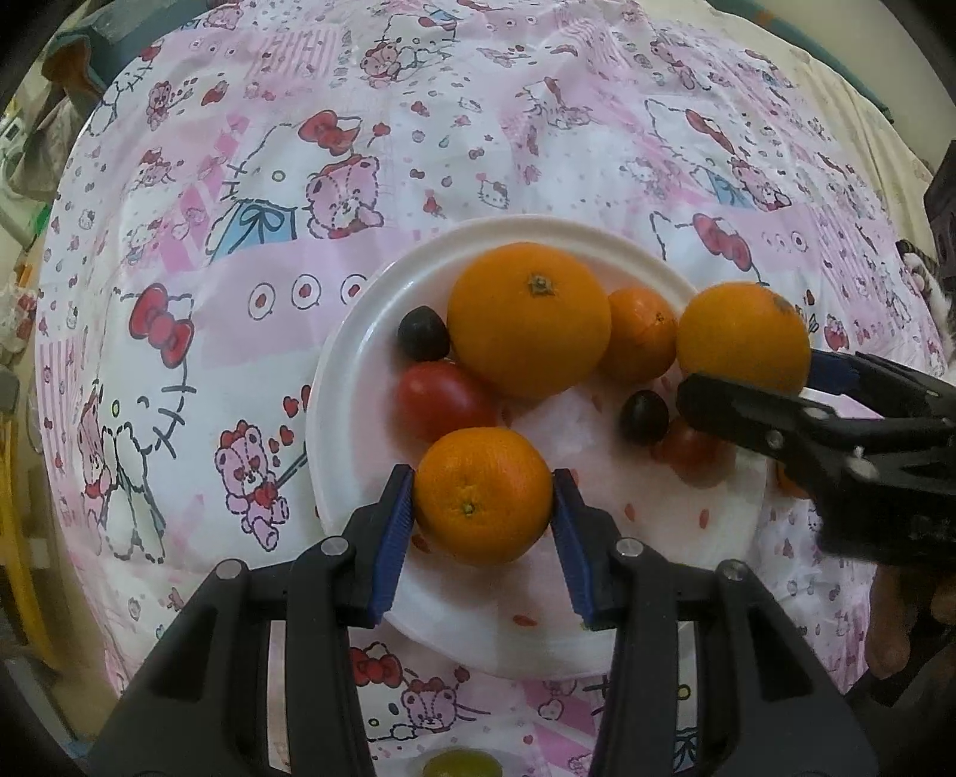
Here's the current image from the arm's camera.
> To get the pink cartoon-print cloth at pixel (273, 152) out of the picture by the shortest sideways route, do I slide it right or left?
left
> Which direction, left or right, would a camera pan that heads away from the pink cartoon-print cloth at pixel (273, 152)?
right
